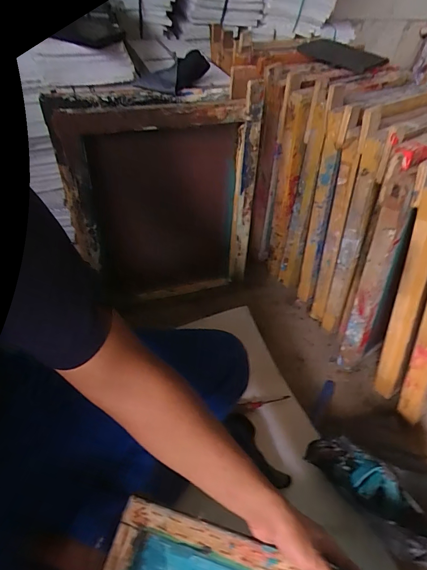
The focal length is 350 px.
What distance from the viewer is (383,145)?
1.899 ft

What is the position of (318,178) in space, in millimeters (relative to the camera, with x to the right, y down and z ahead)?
(217, -220, 732)

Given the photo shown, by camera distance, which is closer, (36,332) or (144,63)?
(36,332)

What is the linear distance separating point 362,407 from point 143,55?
874 mm

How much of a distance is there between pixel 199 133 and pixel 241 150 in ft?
0.332

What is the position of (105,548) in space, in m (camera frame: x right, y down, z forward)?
(-0.155, 0.378, 0.509)

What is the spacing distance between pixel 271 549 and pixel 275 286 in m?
0.608

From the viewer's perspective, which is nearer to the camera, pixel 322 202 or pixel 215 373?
pixel 215 373

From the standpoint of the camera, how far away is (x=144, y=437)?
0.435 meters

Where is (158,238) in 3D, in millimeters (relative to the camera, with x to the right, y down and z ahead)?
(-123, -104, 792)

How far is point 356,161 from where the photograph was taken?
0.631 metres

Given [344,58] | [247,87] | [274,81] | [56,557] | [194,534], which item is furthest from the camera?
[344,58]

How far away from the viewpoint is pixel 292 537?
1.439ft

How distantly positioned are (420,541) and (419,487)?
8.0 cm

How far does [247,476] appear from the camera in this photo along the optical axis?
0.442 metres

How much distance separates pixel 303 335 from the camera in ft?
2.890

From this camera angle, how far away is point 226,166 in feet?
2.357

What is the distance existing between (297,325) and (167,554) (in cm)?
57.3

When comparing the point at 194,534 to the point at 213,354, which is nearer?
the point at 194,534

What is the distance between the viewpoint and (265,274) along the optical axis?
97.4cm

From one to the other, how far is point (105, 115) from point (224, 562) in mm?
682

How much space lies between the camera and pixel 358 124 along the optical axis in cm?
64.0

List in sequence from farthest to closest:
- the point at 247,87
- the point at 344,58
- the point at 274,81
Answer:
the point at 344,58 → the point at 274,81 → the point at 247,87
